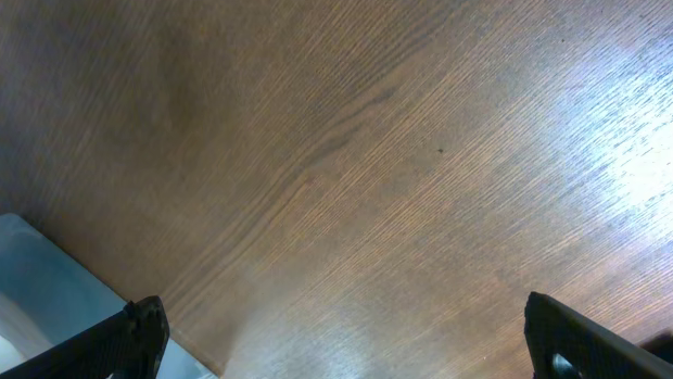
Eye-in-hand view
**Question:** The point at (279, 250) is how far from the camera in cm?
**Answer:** 33.2 cm

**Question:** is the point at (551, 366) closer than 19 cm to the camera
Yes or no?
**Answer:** yes

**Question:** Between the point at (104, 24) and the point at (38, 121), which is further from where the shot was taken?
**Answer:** the point at (38, 121)

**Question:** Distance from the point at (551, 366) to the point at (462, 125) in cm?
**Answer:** 20.8 cm

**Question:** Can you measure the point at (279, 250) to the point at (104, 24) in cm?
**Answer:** 23.9 cm

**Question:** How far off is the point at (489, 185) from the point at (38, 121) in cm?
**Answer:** 40.7 cm

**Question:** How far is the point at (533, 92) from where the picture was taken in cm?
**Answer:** 24.8 cm

